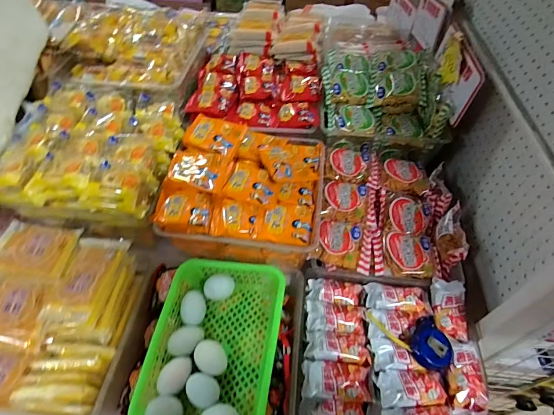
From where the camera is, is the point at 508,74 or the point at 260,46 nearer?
the point at 508,74

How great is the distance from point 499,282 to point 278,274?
44.5cm

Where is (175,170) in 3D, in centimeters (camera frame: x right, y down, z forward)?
(-19.9, -7.3, 66.8)

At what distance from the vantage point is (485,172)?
0.748 meters

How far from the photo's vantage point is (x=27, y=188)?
2.015ft

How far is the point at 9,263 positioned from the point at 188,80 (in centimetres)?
54.6

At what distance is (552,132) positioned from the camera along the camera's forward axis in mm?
557

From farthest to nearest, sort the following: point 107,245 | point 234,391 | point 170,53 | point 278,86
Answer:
point 278,86
point 170,53
point 107,245
point 234,391

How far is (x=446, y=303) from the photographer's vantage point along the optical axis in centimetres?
61.0

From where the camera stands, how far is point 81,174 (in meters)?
0.604

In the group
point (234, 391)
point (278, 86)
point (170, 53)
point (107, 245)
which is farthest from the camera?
point (278, 86)

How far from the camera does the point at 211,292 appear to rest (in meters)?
0.609

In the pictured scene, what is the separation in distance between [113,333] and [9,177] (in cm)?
31.9

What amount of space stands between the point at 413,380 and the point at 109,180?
602 millimetres

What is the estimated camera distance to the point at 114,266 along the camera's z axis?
0.616 metres

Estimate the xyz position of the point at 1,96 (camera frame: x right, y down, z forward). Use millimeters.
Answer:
(-524, -212, 651)

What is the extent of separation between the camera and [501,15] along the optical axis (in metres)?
0.736

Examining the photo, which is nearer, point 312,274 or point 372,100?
point 312,274

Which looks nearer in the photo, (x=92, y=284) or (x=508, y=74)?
(x=92, y=284)

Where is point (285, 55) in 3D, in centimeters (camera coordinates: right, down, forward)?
(2.3, -42.9, 96.5)

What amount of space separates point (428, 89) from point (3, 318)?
3.167ft

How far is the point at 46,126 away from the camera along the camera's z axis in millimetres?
675

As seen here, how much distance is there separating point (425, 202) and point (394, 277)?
0.195m
